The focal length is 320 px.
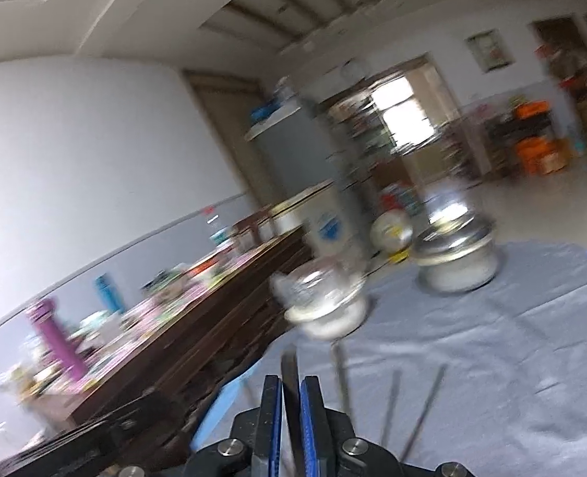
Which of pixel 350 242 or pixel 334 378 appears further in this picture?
pixel 350 242

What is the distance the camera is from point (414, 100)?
434.7cm

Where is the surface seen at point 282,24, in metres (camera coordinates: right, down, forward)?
(-0.107, -2.589, 3.199)

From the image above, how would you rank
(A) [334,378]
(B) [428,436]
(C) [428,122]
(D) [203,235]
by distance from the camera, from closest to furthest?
1. (B) [428,436]
2. (A) [334,378]
3. (D) [203,235]
4. (C) [428,122]

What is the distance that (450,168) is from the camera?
4.599m

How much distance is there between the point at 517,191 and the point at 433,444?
3704 mm

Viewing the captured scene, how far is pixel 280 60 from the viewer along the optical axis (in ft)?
13.356

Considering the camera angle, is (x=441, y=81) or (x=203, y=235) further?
(x=441, y=81)

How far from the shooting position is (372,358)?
0.528 metres

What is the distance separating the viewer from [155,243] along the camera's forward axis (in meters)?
1.869

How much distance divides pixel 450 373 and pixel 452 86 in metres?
4.791

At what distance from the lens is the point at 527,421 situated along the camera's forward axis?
0.240 meters

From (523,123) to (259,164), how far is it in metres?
3.278

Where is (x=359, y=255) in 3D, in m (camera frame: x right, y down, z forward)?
(0.577, 0.145, 2.780)

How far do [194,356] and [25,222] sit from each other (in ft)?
4.323

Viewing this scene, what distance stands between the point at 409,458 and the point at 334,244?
2.144m

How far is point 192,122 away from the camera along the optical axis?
263.5cm

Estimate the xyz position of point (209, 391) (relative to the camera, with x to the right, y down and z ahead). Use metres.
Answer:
(-0.186, 0.329, 0.627)

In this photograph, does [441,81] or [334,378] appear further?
[441,81]

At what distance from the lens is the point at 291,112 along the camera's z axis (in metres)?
3.101

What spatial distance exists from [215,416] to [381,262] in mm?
2509

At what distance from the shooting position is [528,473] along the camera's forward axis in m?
0.182

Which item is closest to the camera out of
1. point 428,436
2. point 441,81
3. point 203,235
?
point 428,436
